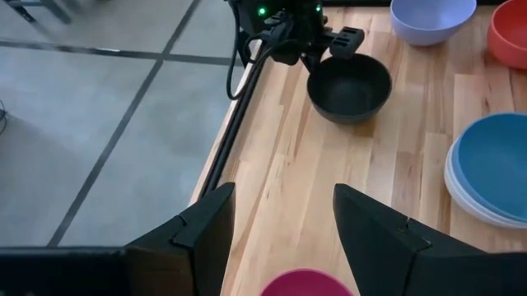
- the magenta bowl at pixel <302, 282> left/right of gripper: Right.
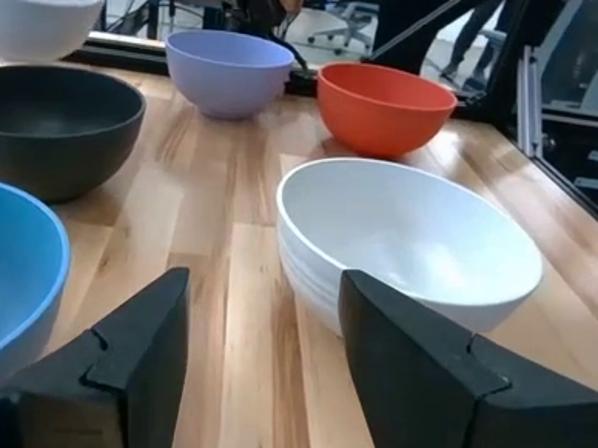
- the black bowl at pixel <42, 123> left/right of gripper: Left.
